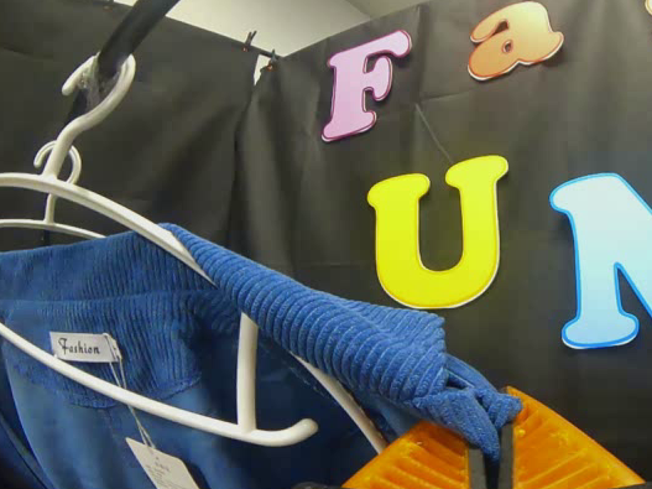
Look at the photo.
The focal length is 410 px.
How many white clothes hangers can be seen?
Two white clothes hangers can be seen.
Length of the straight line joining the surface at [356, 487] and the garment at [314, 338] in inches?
2.4 inches
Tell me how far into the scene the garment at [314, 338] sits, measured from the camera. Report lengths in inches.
About 5.5 inches from the camera.
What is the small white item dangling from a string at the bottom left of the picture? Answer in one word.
Tag
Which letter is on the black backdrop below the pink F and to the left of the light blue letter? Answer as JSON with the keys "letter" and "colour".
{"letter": "U", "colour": "yellow"}
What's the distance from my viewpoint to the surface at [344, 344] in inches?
It's roughly 5.2 inches from the lens.
